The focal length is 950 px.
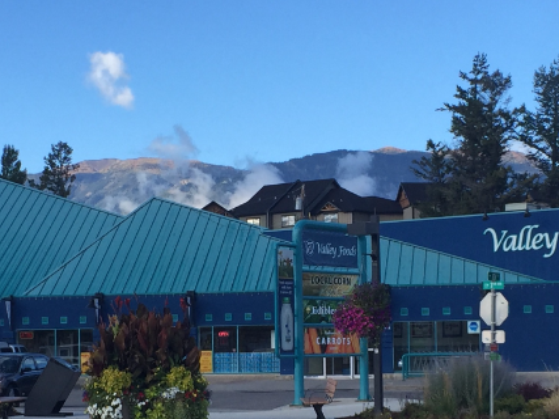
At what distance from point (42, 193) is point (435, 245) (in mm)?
20186

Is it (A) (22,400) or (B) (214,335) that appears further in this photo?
(B) (214,335)

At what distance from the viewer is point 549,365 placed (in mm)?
35238

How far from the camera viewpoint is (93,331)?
133 ft

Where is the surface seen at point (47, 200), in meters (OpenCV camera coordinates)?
(-11.47, -0.42, 47.86)

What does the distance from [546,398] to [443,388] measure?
2723mm

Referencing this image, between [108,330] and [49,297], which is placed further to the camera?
[49,297]

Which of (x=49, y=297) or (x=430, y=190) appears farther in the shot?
(x=430, y=190)

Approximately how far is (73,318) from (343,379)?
12.1 meters

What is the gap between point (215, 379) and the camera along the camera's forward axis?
38781mm

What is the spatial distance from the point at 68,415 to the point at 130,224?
22.8m

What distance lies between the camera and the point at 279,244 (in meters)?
24.4

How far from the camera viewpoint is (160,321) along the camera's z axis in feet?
60.9

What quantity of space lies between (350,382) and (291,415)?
43.5 ft

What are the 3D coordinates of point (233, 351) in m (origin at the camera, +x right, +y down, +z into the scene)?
(-1.89, 5.87, 39.54)

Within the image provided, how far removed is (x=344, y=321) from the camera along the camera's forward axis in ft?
66.1

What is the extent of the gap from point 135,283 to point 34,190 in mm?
10629

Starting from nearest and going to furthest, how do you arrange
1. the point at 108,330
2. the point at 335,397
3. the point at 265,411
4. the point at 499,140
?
the point at 108,330
the point at 265,411
the point at 335,397
the point at 499,140

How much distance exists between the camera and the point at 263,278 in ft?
128

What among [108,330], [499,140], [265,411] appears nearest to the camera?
[108,330]

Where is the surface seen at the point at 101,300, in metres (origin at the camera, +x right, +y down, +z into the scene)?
(-7.43, 3.80, 40.20)

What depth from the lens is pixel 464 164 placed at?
7646cm

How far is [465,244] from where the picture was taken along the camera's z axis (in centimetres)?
3947
